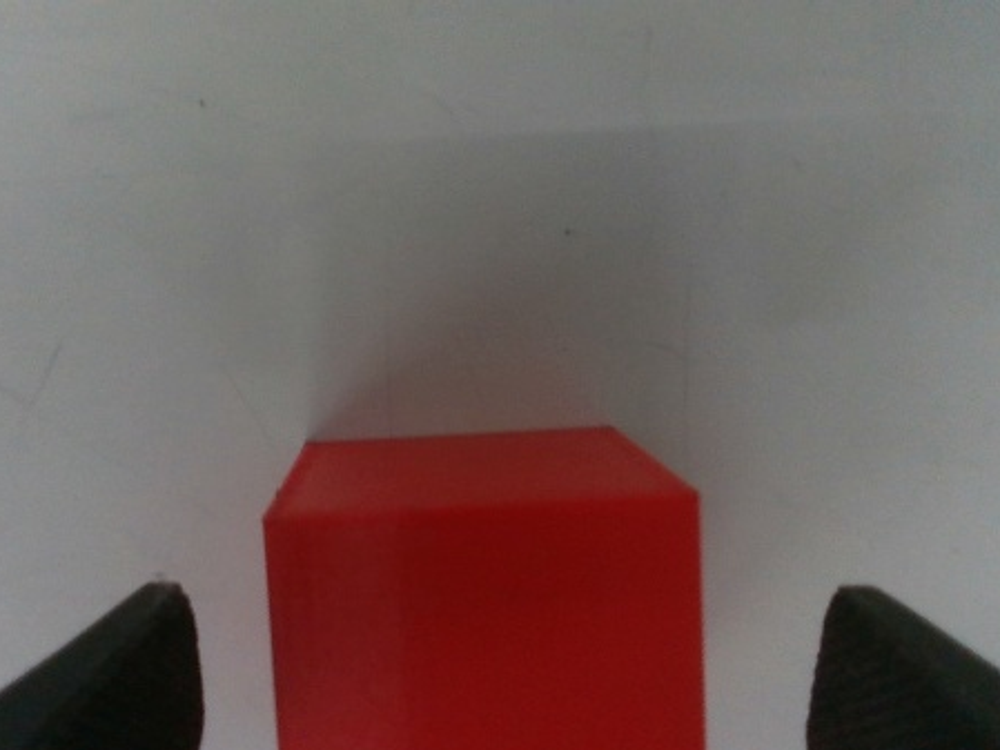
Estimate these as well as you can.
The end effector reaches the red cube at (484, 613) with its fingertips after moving 0.3 centimetres to the left, 0.8 centimetres up and 0.1 centimetres back.
